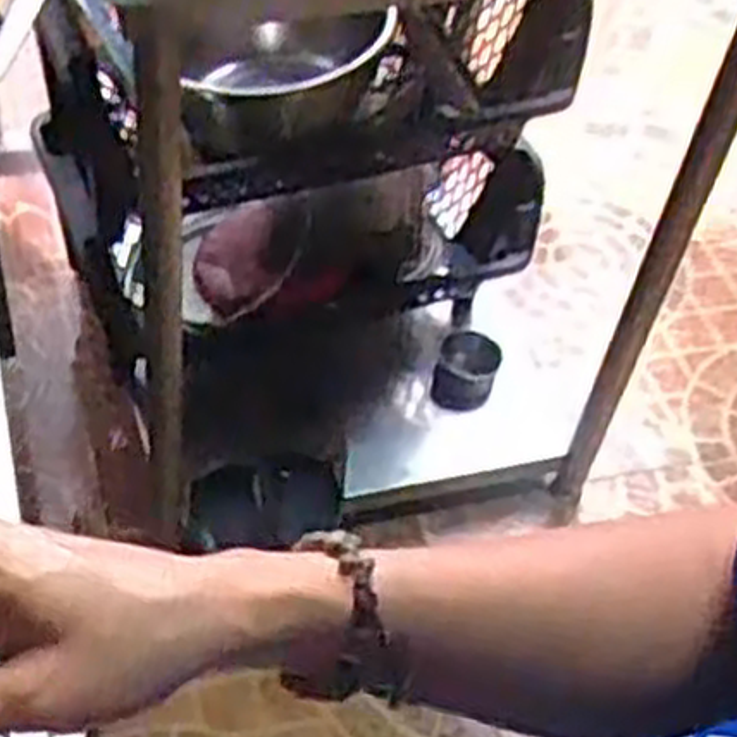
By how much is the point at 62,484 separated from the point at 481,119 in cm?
68.7

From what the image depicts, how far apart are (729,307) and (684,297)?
6.7 cm

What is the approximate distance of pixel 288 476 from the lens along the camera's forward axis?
1444 millimetres

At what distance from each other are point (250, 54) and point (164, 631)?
1.225 meters

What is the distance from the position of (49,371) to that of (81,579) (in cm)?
138.8

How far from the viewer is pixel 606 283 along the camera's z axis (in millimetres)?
1920

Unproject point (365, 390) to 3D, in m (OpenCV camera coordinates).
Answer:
(-0.007, 0.029, 1.631)

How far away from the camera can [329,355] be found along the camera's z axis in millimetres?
1590

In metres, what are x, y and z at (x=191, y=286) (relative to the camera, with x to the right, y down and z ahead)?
(-0.233, -0.107, 1.637)

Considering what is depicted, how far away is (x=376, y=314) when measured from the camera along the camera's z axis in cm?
161.3

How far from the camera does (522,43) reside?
147.6 centimetres

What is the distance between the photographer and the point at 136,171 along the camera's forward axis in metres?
1.300

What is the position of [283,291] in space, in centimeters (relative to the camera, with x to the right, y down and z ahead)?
(-10.6, -9.2, 153.5)

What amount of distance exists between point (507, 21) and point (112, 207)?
480mm

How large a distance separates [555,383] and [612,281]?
233mm

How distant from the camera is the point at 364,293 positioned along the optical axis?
159.9cm

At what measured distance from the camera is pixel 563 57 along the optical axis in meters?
1.486

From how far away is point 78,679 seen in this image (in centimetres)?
32.5
